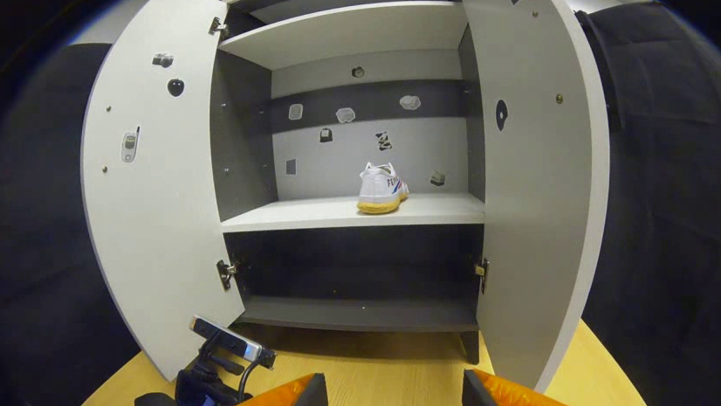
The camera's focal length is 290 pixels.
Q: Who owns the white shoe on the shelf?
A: Can't tell from the photo.
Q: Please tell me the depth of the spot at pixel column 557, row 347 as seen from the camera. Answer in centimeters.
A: 14 cm
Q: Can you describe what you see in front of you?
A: I see an open white and grey cabinet with a white shoe on its middle shelf, small stickers on its inside surfaces, and dark fabric on either side.
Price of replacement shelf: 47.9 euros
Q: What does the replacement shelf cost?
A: The replacement shelf costs 47.9 euros.
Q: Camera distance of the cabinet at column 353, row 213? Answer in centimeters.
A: 45 cm
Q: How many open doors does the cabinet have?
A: The cabinet has two open doors.
